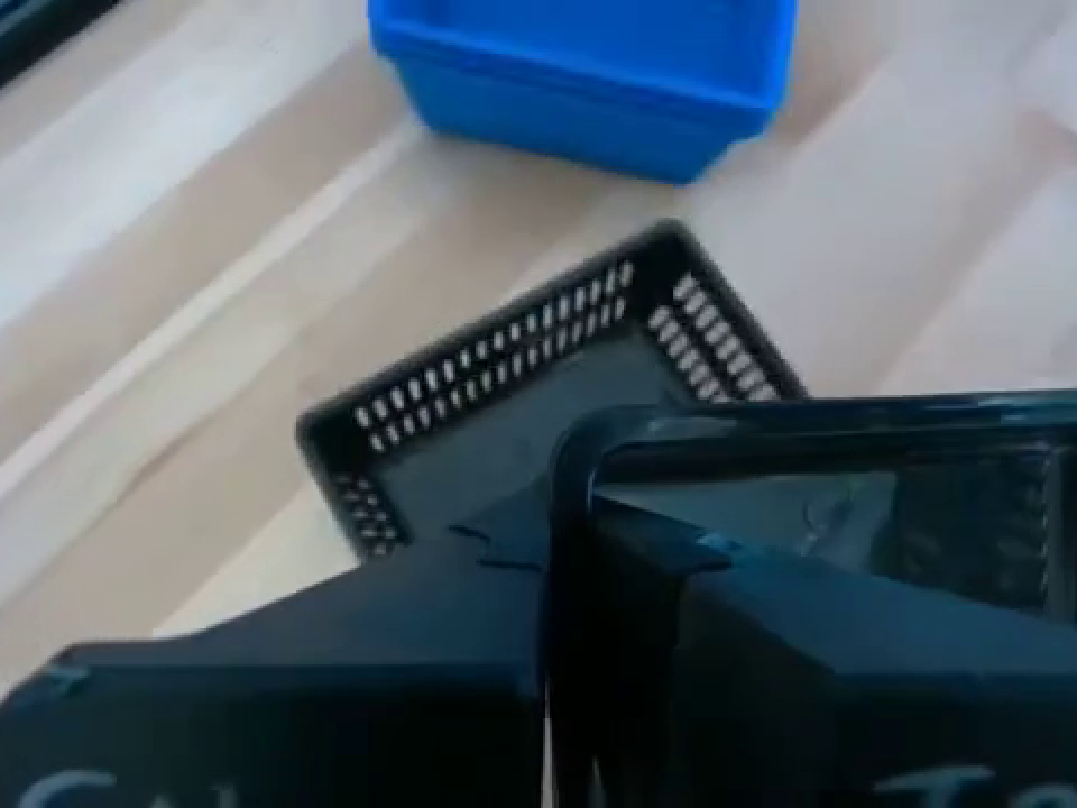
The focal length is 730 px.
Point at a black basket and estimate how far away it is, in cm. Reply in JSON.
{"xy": [638, 333], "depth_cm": 30.9}
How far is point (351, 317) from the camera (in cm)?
31.1
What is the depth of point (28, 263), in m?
0.31
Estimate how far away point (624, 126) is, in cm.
28.8
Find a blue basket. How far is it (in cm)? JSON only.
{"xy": [622, 86], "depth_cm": 26.4}
